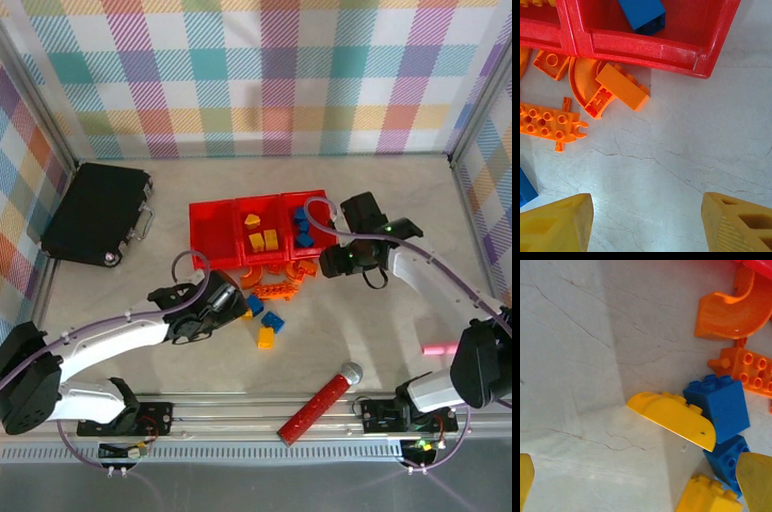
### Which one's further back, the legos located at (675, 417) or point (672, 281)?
Point (672, 281).

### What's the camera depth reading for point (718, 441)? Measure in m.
0.153 m.

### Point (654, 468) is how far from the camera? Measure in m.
0.169 m.

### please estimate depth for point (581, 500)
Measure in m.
0.148 m.

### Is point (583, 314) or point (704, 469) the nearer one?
Point (583, 314).

